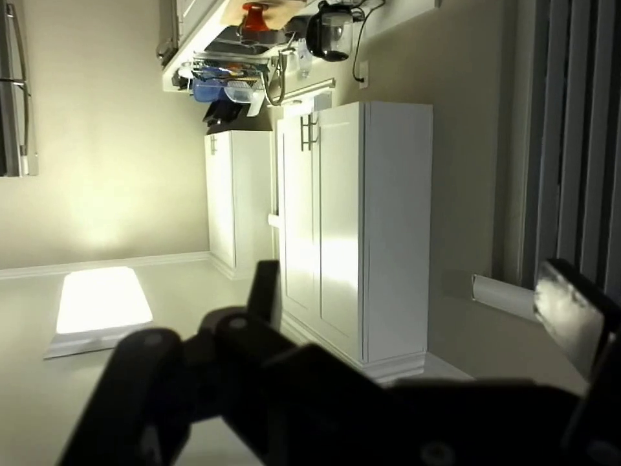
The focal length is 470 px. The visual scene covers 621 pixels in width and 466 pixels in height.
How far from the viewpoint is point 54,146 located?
3.712 metres

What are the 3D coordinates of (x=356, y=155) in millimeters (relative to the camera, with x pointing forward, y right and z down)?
(1907, 184, -312)

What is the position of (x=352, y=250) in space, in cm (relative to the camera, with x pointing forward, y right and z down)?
(196.8, 17.4, 7.4)

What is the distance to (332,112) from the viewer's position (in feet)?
6.793

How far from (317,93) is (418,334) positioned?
5.587 ft

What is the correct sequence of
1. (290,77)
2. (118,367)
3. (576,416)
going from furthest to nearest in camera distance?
(290,77), (118,367), (576,416)

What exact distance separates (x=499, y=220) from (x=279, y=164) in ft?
4.496

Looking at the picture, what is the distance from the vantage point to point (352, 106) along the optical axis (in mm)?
1913

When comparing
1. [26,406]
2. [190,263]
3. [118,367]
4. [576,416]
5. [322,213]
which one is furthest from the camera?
[190,263]

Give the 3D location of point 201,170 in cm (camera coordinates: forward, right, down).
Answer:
(430.0, -97.9, -56.2)

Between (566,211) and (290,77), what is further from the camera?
(290,77)

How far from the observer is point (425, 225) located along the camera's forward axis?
6.681ft

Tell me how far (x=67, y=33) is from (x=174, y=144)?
1.110 meters

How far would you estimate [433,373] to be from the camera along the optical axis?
6.602 feet

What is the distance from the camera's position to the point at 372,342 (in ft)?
6.525

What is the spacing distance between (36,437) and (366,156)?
151.6 centimetres

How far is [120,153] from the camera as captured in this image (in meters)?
3.953

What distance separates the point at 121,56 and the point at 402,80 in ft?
8.659

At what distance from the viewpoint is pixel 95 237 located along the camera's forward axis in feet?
13.027

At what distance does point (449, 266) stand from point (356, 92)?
45.10 inches

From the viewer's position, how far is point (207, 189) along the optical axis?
4.365 metres

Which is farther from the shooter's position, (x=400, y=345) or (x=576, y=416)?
(x=400, y=345)
